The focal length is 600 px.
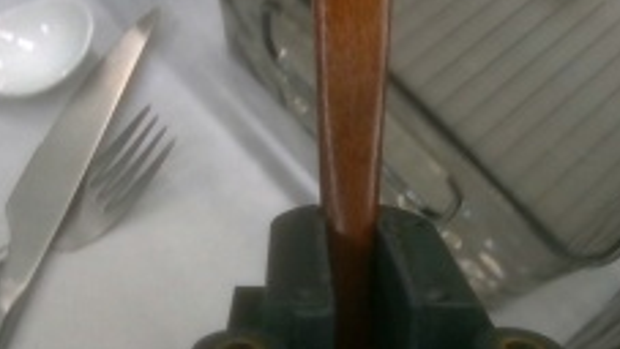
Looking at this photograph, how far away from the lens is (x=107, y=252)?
0.695 ft

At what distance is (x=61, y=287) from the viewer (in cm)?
20.6

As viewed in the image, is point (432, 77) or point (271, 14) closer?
point (271, 14)

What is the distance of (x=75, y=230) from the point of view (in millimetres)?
212

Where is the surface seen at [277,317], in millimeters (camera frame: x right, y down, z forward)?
(-4, 18, 72)

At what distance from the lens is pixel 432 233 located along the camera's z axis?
0.090 metres

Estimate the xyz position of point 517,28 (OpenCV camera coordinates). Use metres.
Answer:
(0.086, -0.060, 0.253)

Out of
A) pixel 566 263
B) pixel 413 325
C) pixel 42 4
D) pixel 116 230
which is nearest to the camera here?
pixel 413 325

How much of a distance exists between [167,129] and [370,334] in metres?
0.162

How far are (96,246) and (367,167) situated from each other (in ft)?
0.515

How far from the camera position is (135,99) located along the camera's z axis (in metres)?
0.235

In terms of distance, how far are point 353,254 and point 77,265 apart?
15.3 centimetres

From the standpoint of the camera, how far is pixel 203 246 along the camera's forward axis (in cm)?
21.4

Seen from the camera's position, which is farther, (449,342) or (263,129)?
(263,129)

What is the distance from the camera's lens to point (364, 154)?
0.083 metres

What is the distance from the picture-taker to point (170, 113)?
0.768ft

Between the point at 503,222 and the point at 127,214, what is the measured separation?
0.134 metres

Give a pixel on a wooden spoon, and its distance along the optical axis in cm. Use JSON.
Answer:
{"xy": [350, 50], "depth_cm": 8.2}
